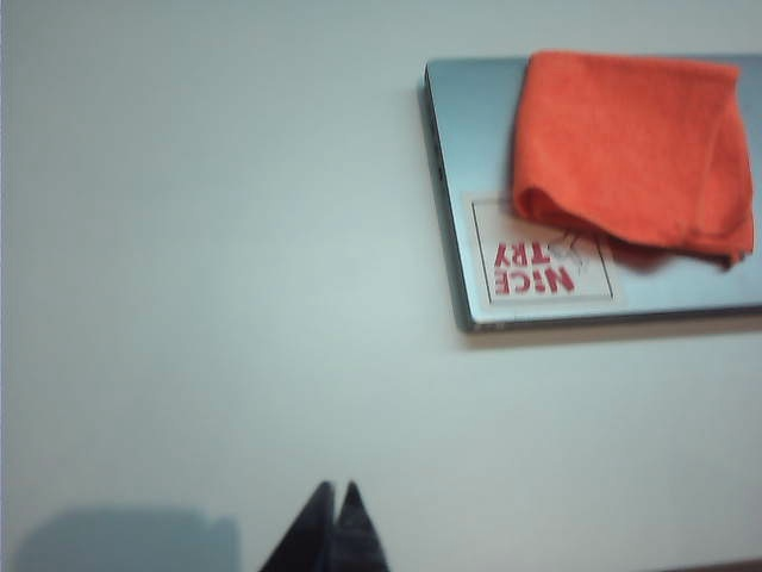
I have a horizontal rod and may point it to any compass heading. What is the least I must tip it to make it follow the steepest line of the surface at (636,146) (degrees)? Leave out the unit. 1
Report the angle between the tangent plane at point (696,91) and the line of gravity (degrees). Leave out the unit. 62
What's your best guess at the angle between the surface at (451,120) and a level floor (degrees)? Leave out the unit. 0
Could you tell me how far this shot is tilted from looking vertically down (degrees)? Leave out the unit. 29
